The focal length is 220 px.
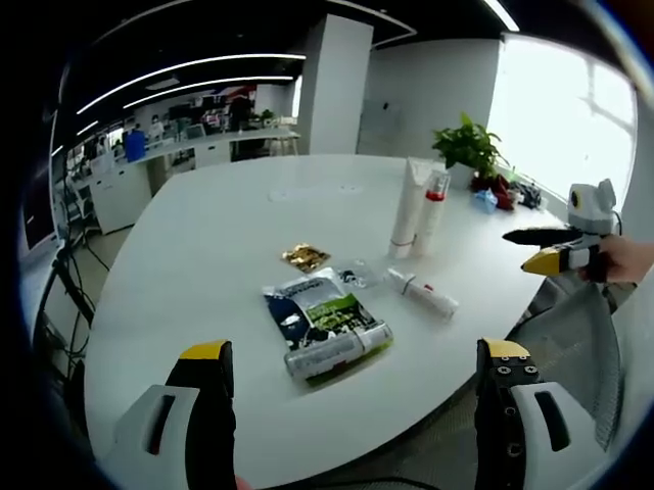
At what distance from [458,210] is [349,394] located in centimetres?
67.8

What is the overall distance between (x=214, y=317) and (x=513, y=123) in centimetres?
258.0

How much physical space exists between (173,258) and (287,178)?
20.53 inches

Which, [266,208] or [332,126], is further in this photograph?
[332,126]

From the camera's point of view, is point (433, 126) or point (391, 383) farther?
point (433, 126)

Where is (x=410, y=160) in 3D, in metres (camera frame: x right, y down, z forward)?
(0.092, -0.135, 0.293)

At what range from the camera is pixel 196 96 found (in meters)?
2.893

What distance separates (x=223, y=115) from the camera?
11.055 ft

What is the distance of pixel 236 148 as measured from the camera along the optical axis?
9.019 feet

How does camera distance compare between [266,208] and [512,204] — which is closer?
[266,208]

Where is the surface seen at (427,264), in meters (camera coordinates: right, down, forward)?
(0.153, 0.026, 0.399)

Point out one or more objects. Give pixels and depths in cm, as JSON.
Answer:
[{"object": "silver-green tube", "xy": [337, 352], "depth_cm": 20.5}, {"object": "white table", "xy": [205, 256], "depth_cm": 34.0}, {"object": "printed sachet", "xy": [312, 311], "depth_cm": 27.7}, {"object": "gold packet", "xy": [305, 256], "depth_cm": 37.7}]

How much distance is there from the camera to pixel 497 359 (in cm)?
7.4

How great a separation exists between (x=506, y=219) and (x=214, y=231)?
0.998 meters

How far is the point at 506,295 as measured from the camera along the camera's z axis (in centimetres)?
34.3

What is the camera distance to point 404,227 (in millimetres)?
360

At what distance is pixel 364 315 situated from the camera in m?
0.283

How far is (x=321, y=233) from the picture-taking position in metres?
0.448
